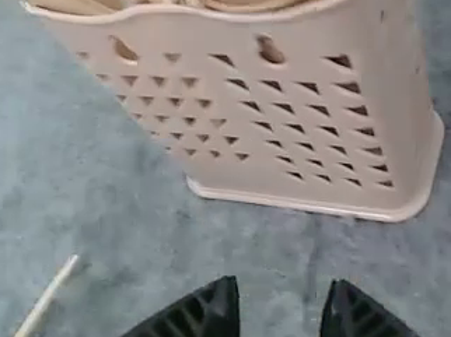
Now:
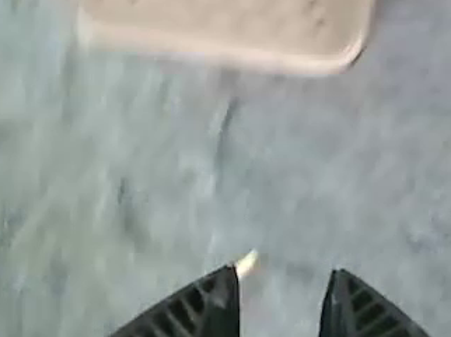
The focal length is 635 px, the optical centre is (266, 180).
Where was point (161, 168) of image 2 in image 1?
[257, 305]
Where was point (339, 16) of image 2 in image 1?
[405, 174]
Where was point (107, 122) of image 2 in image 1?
[211, 266]
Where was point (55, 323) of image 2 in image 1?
out of view
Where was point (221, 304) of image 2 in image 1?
on the gripper
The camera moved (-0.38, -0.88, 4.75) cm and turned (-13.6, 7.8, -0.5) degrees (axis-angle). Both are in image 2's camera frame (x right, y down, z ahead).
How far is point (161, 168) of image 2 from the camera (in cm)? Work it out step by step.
Same point in image 1: (257, 305)
Lens distortion: small
Corrected for the turn = (257, 305) rotated by (13.6, -7.8, 0.5) degrees = (170, 153)
Disparity in y = 153 - 168 = -15 px
Pixels from centre = 153 - 180 = -27 px
Depth = (focal length × move down - pixels from centre × move ahead) / disparity = (635 × (-0.88) - (-27) × 4.75) / (-15) = (-558.8 - (-128.25)) / (-15) = -430.55 / (-15) = 28.7 cm
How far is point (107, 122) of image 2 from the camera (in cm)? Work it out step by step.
Same point in image 1: (211, 266)
Lens distortion: small
Corrected for the turn = (211, 266) rotated by (13.6, -7.8, 0.5) degrees = (122, 114)
Disparity in x = 122 - 107 = 15 px
Pixels from centre = 122 - 266 = -144 px
Depth = (focal length × move right - pixels from centre × move ahead) / disparity = (635 × (-0.38) - (-144) × 4.75) / 15 = (-241.3 - (-684)) / 15 = 442.7 / 15 = 29.5 cm
